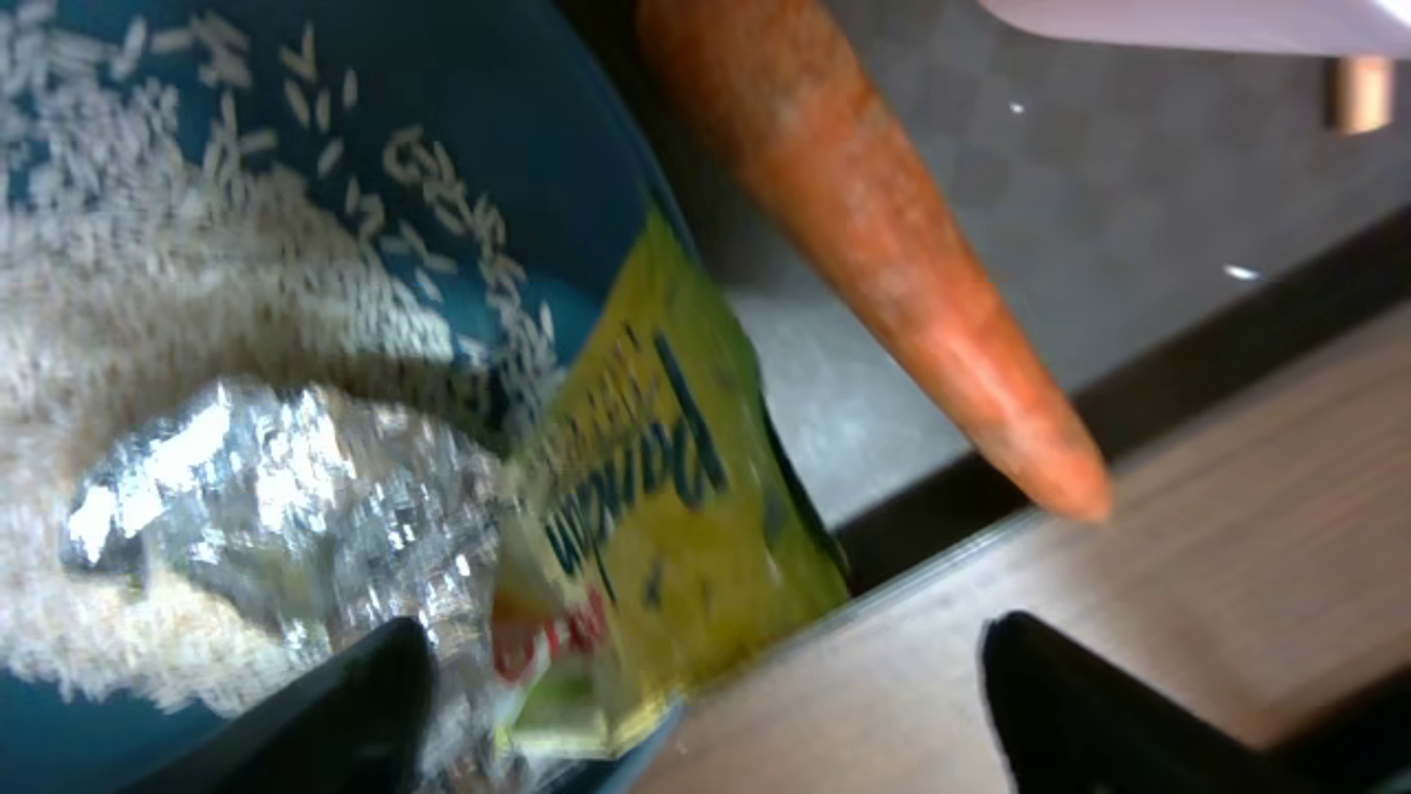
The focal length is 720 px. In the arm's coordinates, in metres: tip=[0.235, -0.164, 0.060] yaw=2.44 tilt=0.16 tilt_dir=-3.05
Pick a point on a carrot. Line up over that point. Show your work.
Carrot: pixel (752, 58)
Spot straight below the gripper: (672, 449)
Error right in the image ≈ 0.011 m
Error up in the image ≈ 0.076 m
Image right, in the arm's axes = (cos(yaw), sin(yaw)) = (cos(2.44), sin(2.44)) = (-0.764, 0.645)
Image up, in the arm's axes = (-sin(yaw), cos(yaw)) = (-0.645, -0.764)
Move = error right × image right + error up × image up = 0.011 × (-0.764, 0.645) + 0.076 × (-0.645, -0.764) = (-0.057, -0.051) m
Goal = tip + move = (0.235, -0.164) + (-0.057, -0.051) = (0.178, -0.215) m
Length of the move = √((-0.057)² + (-0.051)²) = 0.076 m
Lined up before moving (within 0.02 m)? 0.076 ≥ 0.02, so no
